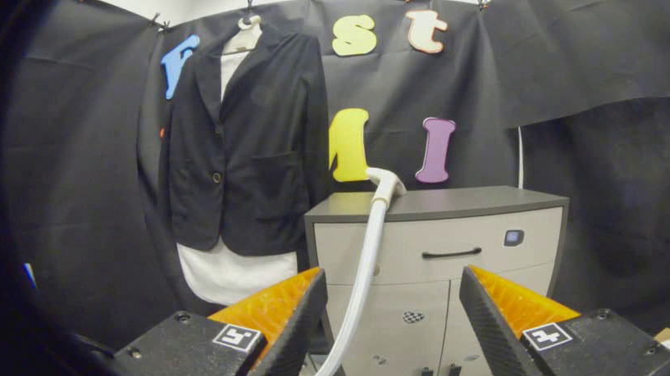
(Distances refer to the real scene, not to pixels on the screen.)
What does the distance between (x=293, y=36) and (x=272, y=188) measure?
440mm

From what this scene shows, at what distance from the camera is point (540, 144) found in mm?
767

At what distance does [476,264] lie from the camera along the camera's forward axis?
1.368 ft

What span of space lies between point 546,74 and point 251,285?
1.08 m

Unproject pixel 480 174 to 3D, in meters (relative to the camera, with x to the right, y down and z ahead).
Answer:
(0.598, -0.060, 0.980)

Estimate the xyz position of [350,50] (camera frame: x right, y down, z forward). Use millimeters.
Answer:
(35, -657, 969)

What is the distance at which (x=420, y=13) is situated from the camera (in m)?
0.91

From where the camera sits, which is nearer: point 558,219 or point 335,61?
point 558,219

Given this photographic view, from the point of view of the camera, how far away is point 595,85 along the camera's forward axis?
37.1 centimetres

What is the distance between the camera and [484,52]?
2.930ft

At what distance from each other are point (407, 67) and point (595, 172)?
0.85m

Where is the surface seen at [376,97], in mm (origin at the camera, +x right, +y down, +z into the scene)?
(151, -414, 985)

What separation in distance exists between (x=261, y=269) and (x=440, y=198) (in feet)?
1.43

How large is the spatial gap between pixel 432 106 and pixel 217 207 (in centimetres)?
89.0

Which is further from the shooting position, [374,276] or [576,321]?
[374,276]

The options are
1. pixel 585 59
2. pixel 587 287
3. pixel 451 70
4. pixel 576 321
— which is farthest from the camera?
pixel 451 70

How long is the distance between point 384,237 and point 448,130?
29.98 inches

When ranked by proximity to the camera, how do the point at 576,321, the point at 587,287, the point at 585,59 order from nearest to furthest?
1. the point at 576,321
2. the point at 585,59
3. the point at 587,287

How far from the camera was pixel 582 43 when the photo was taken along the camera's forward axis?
0.36m

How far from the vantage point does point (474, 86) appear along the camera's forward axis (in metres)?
0.94

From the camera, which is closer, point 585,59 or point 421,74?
point 585,59

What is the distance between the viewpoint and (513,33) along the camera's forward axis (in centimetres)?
66.7

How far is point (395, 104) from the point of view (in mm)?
980
